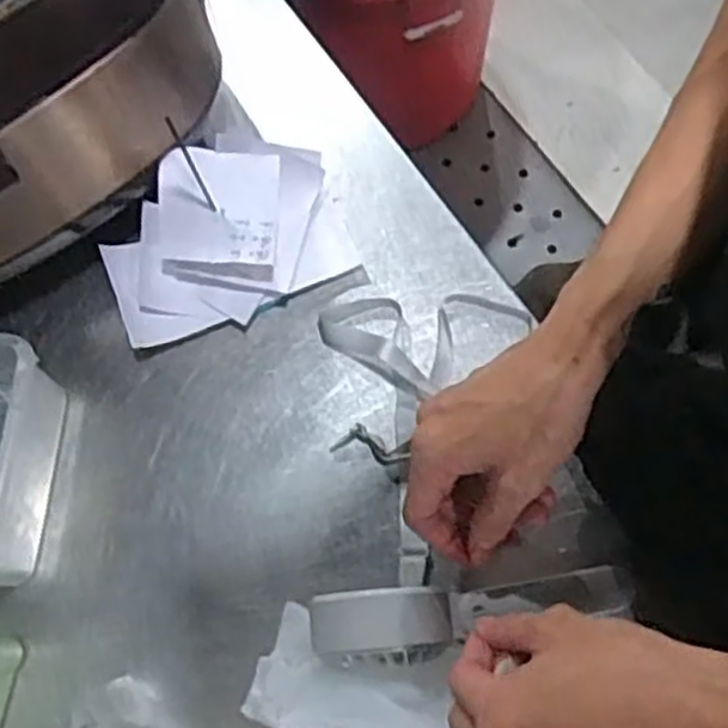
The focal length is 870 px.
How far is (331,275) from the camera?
1.993ft

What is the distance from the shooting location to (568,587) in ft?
1.639

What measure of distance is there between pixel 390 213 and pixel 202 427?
203mm

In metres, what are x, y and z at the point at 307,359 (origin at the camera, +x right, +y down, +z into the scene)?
(-0.039, -0.004, 0.605)

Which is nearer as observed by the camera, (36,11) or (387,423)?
(36,11)

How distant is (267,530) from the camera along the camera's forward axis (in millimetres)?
575

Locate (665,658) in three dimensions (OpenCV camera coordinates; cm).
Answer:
(13.1, 12.8, 38.1)

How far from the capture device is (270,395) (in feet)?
1.972

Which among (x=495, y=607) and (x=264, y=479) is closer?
(x=495, y=607)

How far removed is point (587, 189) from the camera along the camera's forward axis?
4.971 feet

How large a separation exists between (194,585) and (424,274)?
26.3 cm

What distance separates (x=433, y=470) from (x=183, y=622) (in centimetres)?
21.2

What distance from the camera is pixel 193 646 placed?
55.4 centimetres

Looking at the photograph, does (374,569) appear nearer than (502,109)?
Yes

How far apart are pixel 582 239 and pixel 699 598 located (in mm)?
1056

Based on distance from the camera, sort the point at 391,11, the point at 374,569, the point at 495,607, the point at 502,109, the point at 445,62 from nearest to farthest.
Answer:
the point at 495,607
the point at 374,569
the point at 391,11
the point at 445,62
the point at 502,109

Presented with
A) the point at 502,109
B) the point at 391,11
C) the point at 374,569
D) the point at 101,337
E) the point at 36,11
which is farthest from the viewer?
the point at 502,109

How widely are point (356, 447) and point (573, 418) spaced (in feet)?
0.590

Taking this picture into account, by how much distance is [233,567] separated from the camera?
56.8cm

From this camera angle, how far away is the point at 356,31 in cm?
111.5

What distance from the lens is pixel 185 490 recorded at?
23.22 inches

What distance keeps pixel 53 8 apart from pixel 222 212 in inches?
6.46

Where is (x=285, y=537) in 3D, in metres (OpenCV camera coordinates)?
(-0.052, 0.113, 0.572)
